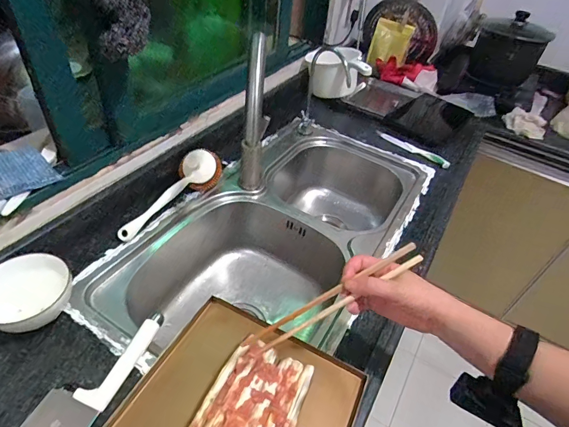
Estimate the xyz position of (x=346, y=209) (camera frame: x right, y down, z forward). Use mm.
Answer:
(164, -9, 986)

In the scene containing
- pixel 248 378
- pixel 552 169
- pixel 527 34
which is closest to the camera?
pixel 248 378

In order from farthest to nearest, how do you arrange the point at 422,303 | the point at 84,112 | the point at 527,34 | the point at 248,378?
the point at 527,34, the point at 84,112, the point at 248,378, the point at 422,303

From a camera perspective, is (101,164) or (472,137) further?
(472,137)

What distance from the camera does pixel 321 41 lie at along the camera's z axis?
119.2 centimetres

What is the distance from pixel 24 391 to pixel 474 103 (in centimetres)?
120.2

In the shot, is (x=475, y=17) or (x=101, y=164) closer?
(x=101, y=164)

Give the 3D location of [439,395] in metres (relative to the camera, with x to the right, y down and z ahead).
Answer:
(0.475, 0.561, 1.140)

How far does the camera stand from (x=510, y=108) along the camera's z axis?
1.065 meters

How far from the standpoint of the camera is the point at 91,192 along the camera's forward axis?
0.629 metres

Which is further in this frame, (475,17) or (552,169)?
(475,17)

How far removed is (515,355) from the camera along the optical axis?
374mm

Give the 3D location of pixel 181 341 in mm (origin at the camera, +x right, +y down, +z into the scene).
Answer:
(-140, 174, 503)

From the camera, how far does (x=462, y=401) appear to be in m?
0.408

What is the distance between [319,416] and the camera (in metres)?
0.473

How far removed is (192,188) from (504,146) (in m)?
0.866

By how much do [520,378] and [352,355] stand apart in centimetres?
22.1

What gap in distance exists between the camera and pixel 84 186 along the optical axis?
0.618m

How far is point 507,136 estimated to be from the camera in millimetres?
1026

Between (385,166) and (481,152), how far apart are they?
0.352 metres

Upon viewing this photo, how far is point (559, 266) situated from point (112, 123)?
4.364 feet

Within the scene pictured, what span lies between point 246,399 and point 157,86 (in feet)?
1.897

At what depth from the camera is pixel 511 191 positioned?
1137mm
